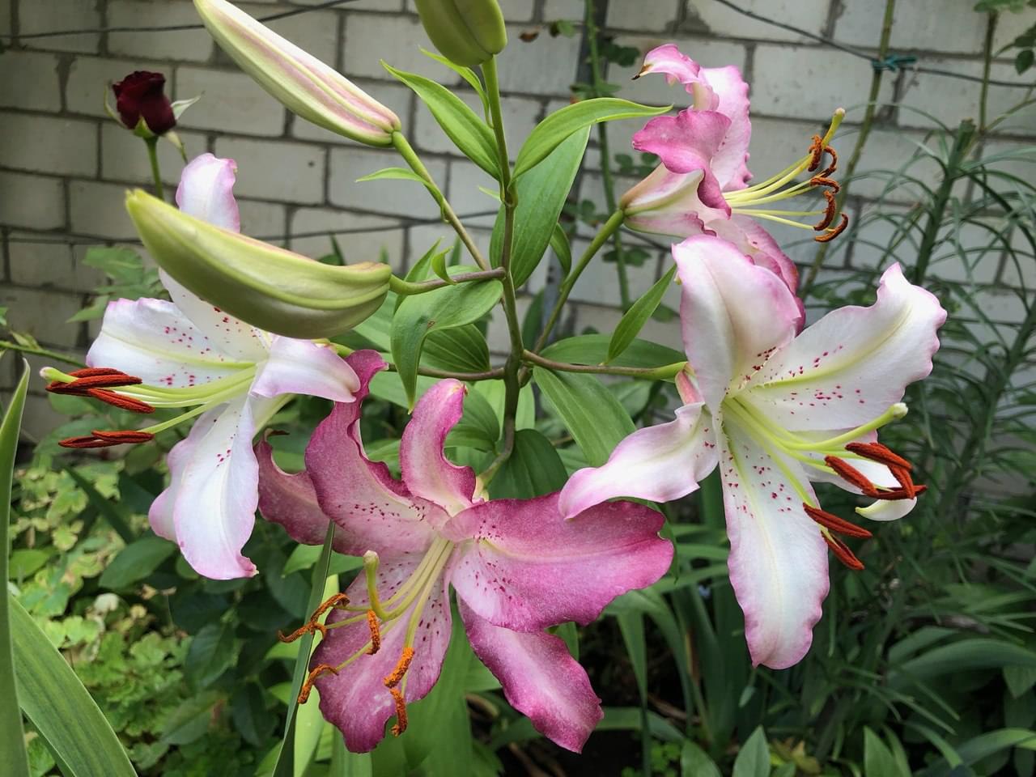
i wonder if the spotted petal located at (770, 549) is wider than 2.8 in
No

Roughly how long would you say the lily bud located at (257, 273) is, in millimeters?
I make the lily bud located at (257, 273) about 107 mm.

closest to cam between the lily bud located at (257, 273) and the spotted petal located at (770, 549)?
The lily bud is closer to the camera.

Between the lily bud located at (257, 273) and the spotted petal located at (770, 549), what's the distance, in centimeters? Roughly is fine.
Around 28 cm.

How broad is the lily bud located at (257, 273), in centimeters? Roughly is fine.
3 cm, roughly.

